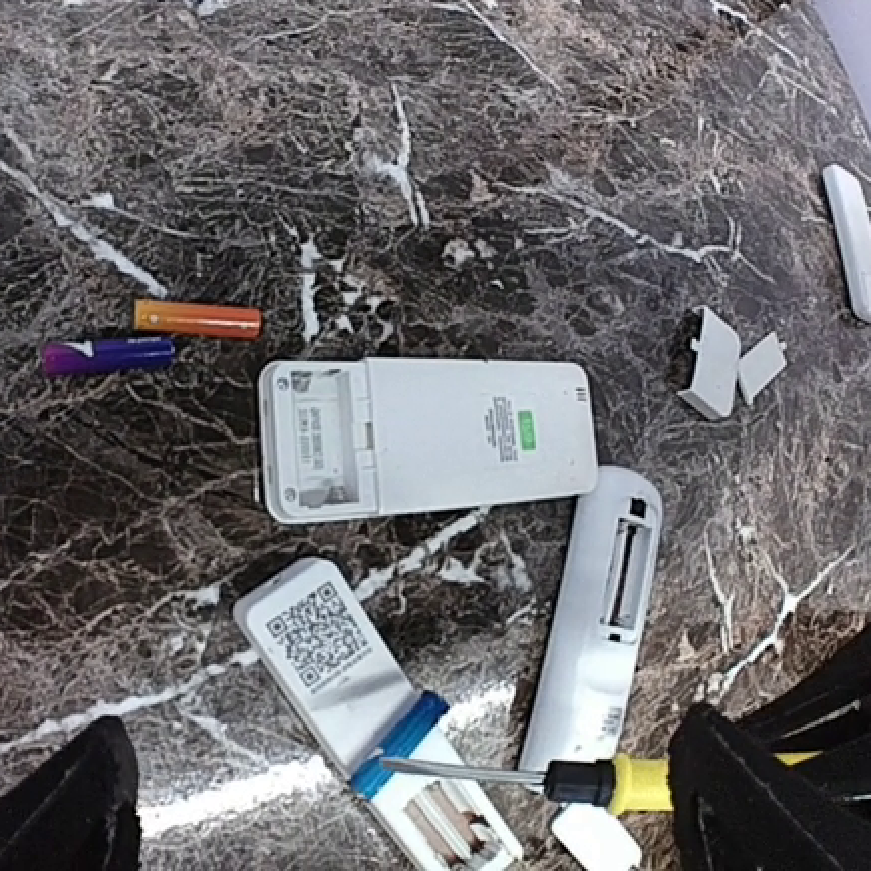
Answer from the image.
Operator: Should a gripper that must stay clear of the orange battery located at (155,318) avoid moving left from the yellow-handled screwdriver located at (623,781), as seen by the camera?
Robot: Yes
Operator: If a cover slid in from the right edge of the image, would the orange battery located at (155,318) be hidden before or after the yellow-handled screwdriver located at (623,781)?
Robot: After
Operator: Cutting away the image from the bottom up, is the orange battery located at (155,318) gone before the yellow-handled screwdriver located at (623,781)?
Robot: No
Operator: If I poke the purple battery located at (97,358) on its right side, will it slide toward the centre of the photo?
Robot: No
